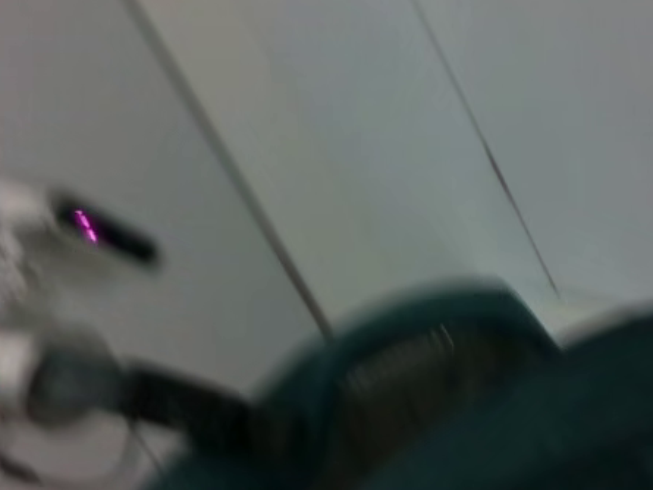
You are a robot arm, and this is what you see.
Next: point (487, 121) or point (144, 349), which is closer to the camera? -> Point (487, 121)
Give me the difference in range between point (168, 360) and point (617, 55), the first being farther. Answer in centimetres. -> 97.3 cm
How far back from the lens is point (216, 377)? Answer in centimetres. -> 150.6 cm
